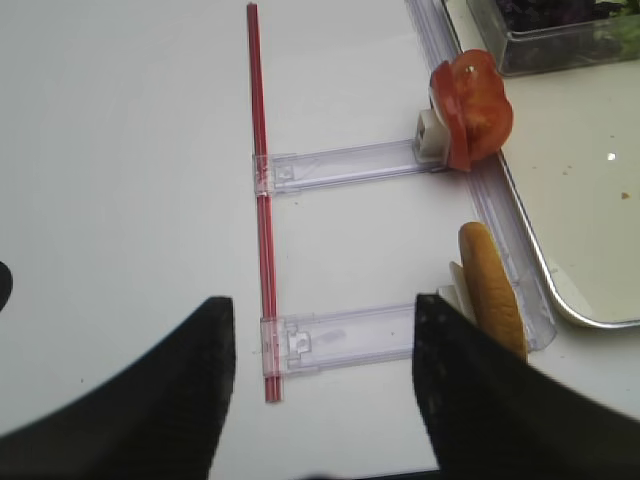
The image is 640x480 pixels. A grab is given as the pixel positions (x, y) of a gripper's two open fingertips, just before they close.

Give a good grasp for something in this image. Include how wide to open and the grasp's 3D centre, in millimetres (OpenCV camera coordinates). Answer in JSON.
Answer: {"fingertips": [[405, 127], [467, 117]], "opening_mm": 47, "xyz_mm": [87, -72, 372]}

